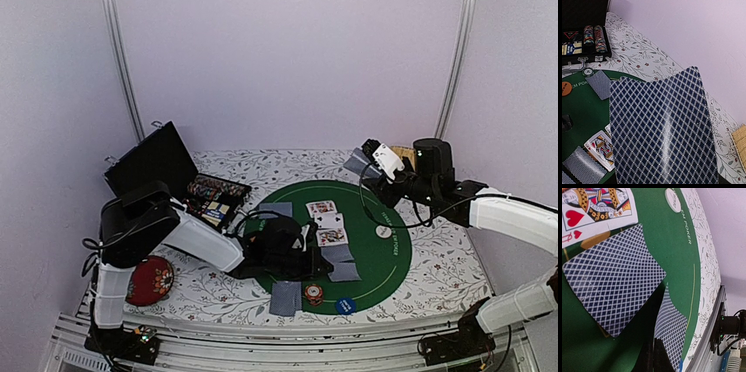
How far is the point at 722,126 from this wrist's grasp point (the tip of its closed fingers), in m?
0.430

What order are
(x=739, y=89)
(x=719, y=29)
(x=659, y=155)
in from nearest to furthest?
(x=659, y=155)
(x=719, y=29)
(x=739, y=89)

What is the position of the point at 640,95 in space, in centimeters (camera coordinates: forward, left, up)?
(8.1, 0.8, -0.2)

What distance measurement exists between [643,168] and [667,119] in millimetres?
31

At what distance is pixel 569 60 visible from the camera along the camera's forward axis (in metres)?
0.354

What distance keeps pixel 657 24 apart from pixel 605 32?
23.5cm

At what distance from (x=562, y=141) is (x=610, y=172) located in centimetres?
13.0

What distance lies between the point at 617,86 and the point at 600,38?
435mm

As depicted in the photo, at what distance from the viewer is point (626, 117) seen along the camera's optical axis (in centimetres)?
7.4

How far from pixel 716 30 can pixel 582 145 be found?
20.82 inches

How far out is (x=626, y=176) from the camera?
2.33 inches

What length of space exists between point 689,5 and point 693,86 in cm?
47.6

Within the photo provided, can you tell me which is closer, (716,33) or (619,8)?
(716,33)

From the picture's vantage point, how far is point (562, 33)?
1.337 ft

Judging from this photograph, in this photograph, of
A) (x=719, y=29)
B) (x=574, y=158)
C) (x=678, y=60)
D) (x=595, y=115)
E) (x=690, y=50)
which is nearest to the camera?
(x=574, y=158)

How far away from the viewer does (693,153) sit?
0.209 ft

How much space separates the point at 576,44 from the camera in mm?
391

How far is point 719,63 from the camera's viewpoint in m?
0.436

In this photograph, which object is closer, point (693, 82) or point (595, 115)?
point (693, 82)

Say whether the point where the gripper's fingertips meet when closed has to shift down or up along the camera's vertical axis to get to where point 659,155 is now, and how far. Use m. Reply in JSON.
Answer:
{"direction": "up", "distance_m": 0.018}

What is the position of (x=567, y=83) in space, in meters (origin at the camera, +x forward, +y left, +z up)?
(0.322, 0.252, 0.024)

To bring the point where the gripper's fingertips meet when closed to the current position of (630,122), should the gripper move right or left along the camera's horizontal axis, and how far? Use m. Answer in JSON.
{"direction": "left", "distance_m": 0.021}

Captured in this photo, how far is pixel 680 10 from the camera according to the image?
17.44 inches

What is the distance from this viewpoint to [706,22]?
401 mm

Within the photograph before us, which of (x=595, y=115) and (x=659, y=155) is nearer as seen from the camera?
(x=659, y=155)

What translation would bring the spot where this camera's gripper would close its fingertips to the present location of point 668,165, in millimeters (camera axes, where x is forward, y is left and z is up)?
(-31, 1, 12)

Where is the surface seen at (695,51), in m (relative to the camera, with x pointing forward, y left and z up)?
(0.482, -0.163, 0.162)
